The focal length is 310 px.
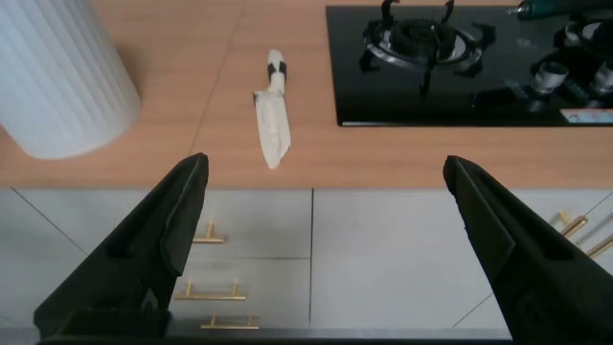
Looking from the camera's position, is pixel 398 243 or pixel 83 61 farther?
pixel 398 243

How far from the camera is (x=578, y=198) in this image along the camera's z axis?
415 mm

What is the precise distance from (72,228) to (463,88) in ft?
2.307

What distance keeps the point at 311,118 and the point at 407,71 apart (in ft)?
0.693

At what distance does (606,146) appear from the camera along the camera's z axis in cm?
43.5

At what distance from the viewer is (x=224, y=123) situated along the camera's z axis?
1.489 ft

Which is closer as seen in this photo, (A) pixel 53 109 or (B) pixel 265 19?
(A) pixel 53 109

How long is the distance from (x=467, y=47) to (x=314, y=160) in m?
0.425

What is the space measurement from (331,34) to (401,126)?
0.287 metres

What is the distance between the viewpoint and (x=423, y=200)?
1.449 ft

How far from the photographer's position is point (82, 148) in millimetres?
408

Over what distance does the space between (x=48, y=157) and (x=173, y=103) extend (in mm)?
177

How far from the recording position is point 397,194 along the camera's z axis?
17.11 inches

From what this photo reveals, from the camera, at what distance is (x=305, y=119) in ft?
1.524

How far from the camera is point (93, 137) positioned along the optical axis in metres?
0.407

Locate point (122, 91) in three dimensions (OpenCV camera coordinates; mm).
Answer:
(-247, -107, 421)

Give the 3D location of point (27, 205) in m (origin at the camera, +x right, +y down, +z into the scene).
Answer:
(-0.422, 0.054, 0.471)

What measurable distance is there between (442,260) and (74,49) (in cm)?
65.7

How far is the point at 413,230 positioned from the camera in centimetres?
51.0

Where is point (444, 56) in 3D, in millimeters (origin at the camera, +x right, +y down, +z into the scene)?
(262, -213, 579)

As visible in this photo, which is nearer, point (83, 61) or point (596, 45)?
point (83, 61)
